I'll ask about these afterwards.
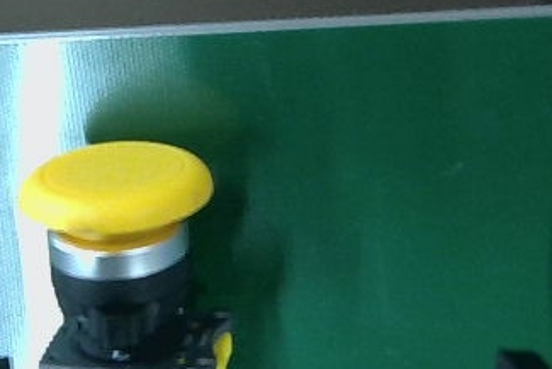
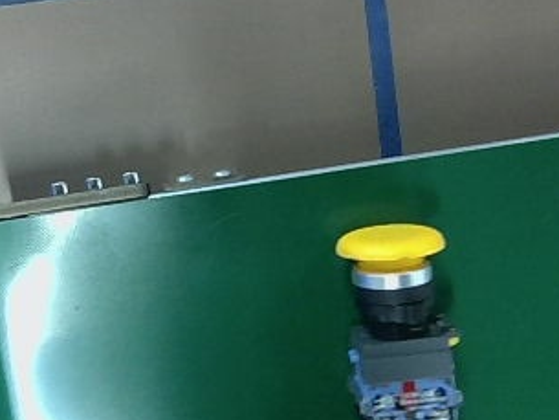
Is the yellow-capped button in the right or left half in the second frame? Right.
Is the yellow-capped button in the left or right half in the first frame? Left.
